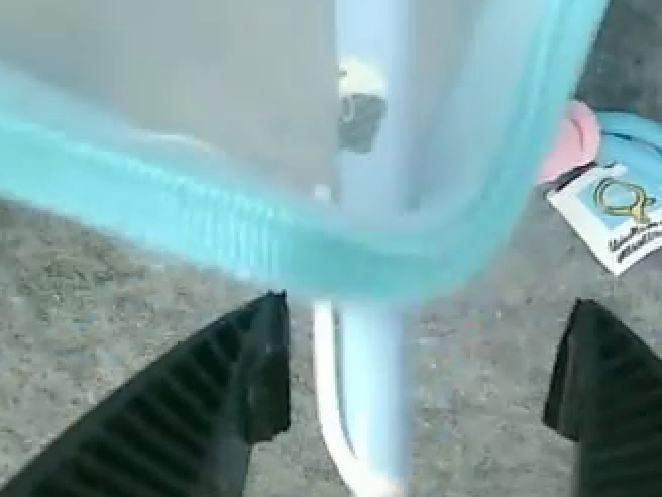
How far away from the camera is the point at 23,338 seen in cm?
24.3

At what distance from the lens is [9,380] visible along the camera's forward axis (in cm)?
25.0

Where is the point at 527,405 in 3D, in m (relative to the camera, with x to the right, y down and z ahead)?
(0.052, 0.042, 0.244)

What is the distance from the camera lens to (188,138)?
212mm

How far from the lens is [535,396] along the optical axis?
24.3cm

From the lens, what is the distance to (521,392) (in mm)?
242

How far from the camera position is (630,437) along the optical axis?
0.331 ft

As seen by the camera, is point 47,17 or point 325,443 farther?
point 325,443

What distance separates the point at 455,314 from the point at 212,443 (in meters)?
0.137

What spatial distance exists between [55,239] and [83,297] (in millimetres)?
17

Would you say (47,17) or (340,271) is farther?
(47,17)

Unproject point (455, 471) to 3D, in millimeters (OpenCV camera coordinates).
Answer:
(34, 61, 255)

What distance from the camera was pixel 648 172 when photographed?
0.687ft

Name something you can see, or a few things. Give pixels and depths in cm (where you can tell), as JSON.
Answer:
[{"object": "light blue pen", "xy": [366, 368]}, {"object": "white tag", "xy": [622, 211], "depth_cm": 21.7}]

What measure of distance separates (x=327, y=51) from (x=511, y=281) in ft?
0.244

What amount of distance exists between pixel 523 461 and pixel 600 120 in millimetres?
100

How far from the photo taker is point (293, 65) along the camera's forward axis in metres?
0.204

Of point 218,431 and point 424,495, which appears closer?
point 218,431
